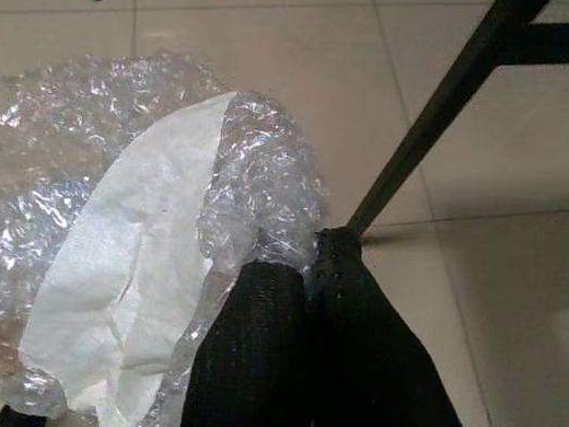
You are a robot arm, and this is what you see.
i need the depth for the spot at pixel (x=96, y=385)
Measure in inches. 4.6 in
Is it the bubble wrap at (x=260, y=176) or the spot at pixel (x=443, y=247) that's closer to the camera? The bubble wrap at (x=260, y=176)
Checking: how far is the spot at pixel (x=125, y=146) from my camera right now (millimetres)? 126 mm
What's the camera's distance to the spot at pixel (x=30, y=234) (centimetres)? 12.5 cm
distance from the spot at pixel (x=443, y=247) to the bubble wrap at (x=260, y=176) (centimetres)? 74.9 cm
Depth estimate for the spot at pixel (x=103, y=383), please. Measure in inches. 4.6 in
